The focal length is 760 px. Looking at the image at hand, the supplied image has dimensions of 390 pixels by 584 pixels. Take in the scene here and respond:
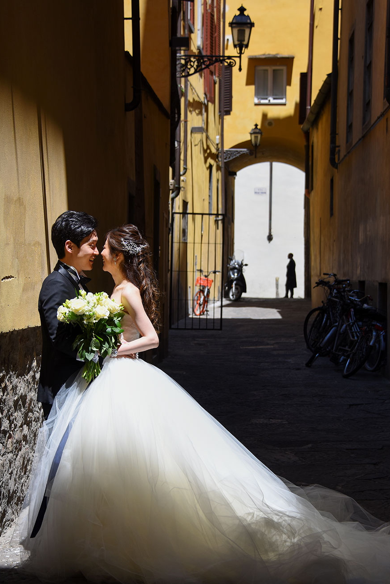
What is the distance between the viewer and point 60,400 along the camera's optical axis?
365 centimetres

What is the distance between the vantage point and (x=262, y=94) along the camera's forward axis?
27.1 m

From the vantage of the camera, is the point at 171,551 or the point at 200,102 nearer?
the point at 171,551

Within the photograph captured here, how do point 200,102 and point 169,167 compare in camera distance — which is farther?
point 200,102

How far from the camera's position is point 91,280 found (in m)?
6.52

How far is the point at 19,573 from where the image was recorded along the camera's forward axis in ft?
11.5

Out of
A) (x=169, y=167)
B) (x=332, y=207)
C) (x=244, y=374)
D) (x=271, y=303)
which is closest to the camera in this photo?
(x=244, y=374)

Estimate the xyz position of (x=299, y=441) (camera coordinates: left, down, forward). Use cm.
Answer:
(-87, 124, 628)

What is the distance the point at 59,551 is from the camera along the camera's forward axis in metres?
3.36

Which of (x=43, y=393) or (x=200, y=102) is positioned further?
(x=200, y=102)

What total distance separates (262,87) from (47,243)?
2340 cm

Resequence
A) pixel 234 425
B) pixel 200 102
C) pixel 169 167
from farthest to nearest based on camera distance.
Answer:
pixel 200 102 → pixel 169 167 → pixel 234 425

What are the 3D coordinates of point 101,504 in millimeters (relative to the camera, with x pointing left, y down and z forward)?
(413, 936, 3350)

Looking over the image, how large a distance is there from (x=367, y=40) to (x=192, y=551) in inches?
403

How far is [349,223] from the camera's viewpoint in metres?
13.4

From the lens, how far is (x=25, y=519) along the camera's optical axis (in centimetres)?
380

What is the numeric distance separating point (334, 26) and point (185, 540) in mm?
13227

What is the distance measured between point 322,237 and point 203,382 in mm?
10141

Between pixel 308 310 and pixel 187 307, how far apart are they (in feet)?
18.2

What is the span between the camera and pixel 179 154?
1561 cm

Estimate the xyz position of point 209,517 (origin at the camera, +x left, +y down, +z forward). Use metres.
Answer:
(-0.07, 0.99, 3.32)

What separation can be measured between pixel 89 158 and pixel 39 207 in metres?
1.65

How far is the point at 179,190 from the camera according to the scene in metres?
15.3
